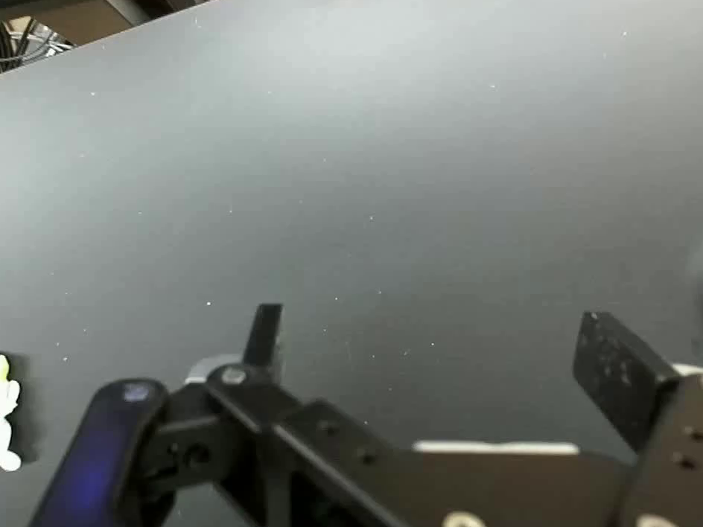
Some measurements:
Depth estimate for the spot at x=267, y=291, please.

Roughly 43.2 cm from the viewpoint.

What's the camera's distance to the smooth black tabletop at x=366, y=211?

Maybe 43.1 cm.

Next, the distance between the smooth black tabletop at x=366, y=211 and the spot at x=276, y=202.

My estimate is 7.0 cm.

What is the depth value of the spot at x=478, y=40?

42.2 cm from the camera.

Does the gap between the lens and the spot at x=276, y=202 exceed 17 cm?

yes

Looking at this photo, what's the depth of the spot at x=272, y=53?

Close to 40.8 cm.

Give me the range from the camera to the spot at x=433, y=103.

Estimated at 42.4 cm.

